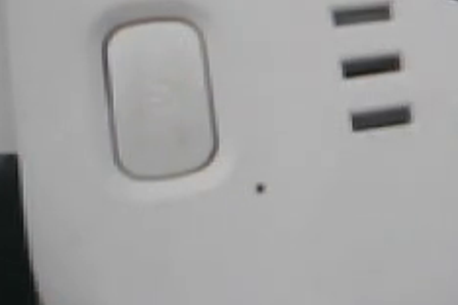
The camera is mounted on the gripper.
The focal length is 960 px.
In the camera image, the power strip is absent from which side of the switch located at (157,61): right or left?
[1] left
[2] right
[1]

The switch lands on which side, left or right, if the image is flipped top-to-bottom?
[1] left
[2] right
[1]

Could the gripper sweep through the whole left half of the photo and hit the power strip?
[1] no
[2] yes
[1]

